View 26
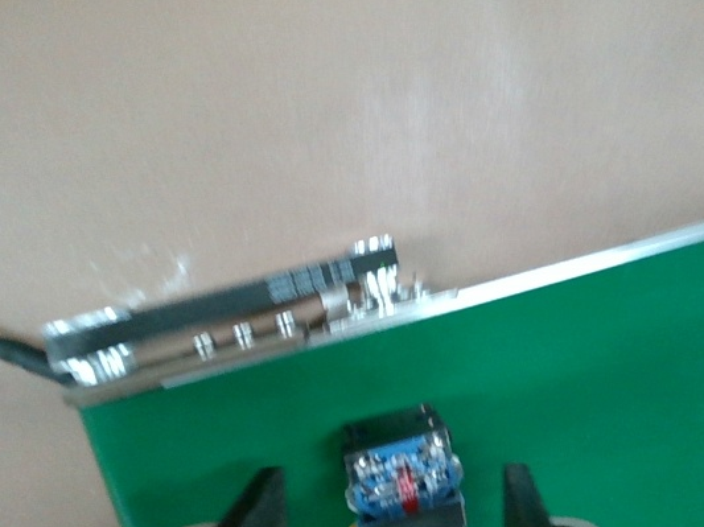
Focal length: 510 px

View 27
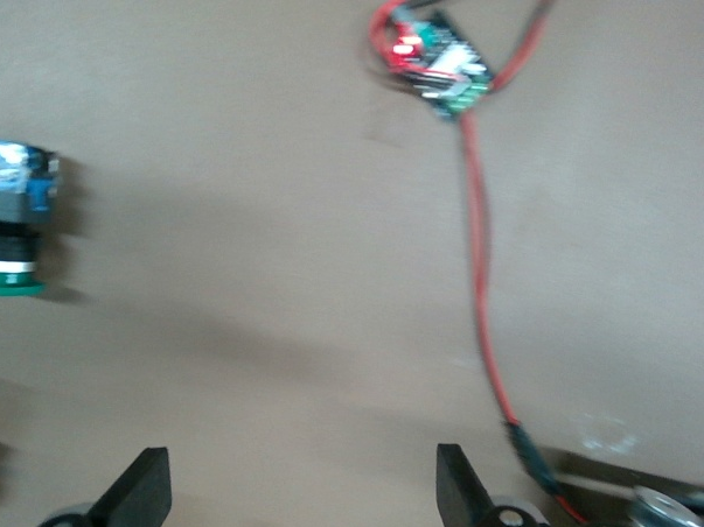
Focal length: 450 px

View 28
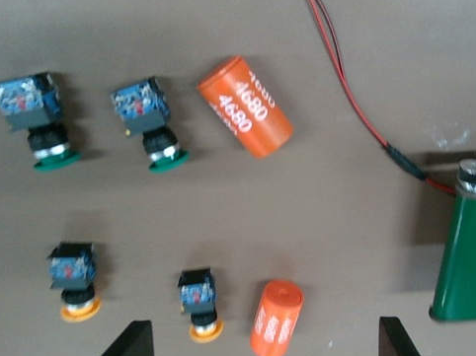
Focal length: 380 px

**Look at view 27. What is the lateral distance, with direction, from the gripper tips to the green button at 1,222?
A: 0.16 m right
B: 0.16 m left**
B

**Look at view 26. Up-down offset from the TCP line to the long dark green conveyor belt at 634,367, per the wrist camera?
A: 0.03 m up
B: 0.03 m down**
A

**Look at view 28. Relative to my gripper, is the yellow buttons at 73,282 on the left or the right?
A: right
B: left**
B

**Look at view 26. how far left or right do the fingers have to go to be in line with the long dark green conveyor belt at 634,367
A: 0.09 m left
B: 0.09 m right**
B

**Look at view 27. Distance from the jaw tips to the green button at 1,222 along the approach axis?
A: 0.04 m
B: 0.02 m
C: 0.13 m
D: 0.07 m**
D

